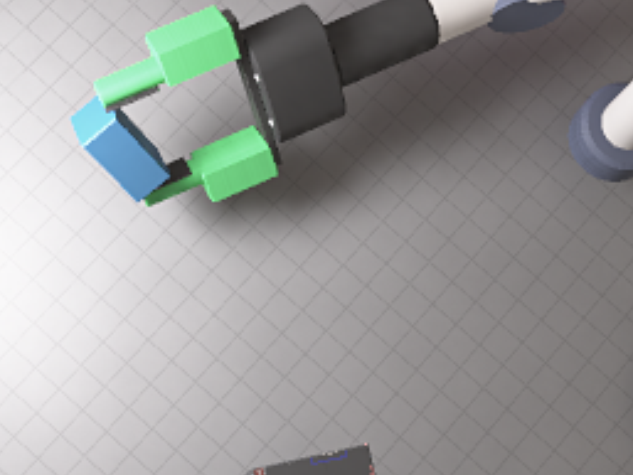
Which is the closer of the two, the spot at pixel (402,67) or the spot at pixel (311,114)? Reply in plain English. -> Weighing the spot at pixel (402,67) against the spot at pixel (311,114) for camera distance, the nearer is the spot at pixel (311,114).
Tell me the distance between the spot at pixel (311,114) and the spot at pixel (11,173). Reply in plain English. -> The 3D distance between the spot at pixel (311,114) and the spot at pixel (11,173) comes to 9.1 inches.
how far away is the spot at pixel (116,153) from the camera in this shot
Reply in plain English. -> The spot at pixel (116,153) has a depth from the camera of 26.4 inches.
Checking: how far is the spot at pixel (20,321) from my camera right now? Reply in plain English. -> Relative to the camera, the spot at pixel (20,321) sits at a depth of 29.1 inches.
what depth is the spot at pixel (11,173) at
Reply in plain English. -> As far as I can tell, the spot at pixel (11,173) is 30.2 inches from the camera.
